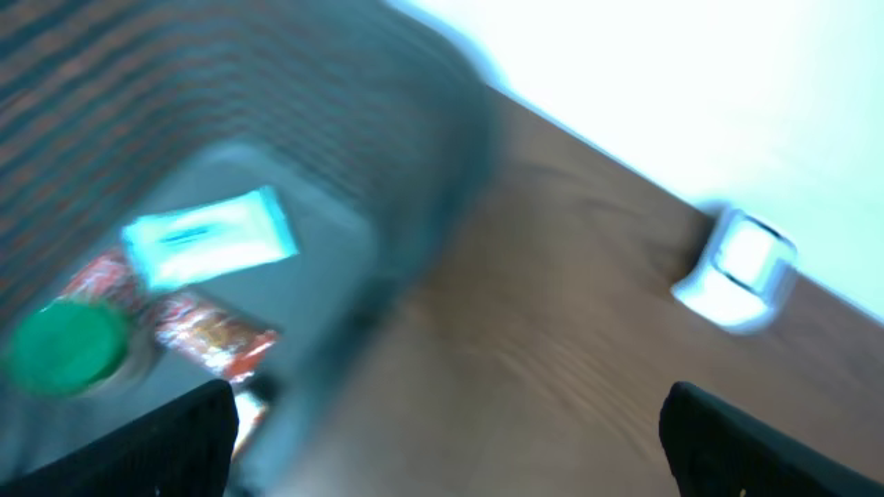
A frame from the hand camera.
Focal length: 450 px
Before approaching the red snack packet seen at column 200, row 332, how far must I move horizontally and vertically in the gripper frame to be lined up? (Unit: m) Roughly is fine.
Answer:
Shift 0.22 m to the left and 0.17 m down.
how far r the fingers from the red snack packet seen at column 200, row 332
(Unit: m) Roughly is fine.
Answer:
It measures 0.38 m.
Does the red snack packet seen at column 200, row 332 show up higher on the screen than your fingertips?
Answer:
Yes.
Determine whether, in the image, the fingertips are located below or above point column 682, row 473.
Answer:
The fingertips appear above point column 682, row 473 in the image.
